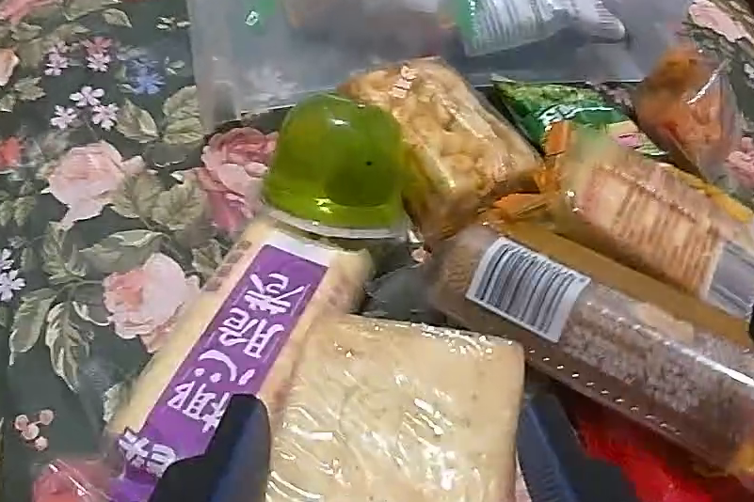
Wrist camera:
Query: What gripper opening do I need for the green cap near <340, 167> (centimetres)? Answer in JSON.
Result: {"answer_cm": 4.5}
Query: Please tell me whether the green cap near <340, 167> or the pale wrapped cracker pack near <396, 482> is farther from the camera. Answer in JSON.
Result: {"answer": "green cap"}
